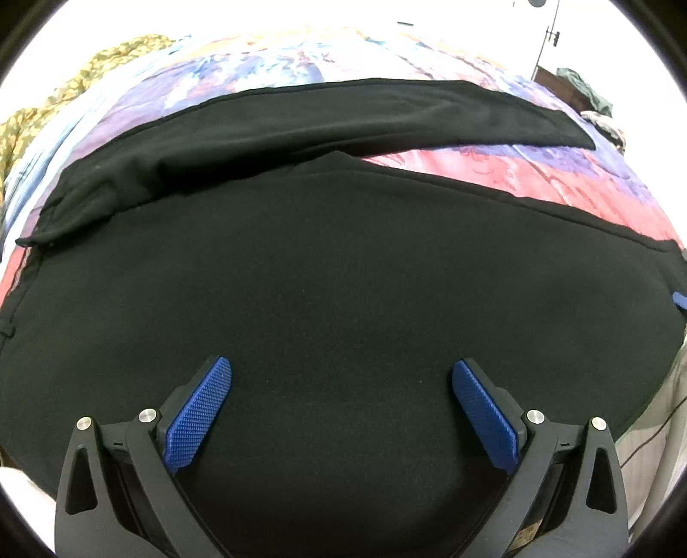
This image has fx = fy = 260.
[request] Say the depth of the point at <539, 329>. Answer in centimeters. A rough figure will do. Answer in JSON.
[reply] {"result_cm": 11}
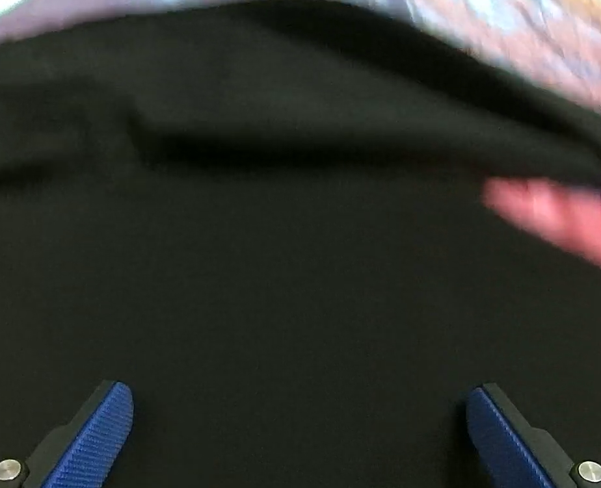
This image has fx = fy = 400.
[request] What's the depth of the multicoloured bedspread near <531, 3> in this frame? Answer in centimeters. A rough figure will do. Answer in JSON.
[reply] {"result_cm": 47}
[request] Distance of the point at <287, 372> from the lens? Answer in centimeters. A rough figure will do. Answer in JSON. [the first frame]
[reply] {"result_cm": 10}
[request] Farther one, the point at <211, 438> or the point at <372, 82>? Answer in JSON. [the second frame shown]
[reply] {"result": "point at <372, 82>"}
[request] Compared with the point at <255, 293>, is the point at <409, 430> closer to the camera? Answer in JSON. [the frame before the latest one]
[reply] {"result": true}
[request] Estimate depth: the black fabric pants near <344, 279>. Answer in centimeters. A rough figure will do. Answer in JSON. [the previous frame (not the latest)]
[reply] {"result_cm": 12}
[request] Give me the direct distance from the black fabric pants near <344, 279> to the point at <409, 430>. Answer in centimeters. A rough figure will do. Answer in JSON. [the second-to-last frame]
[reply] {"result_cm": 7}
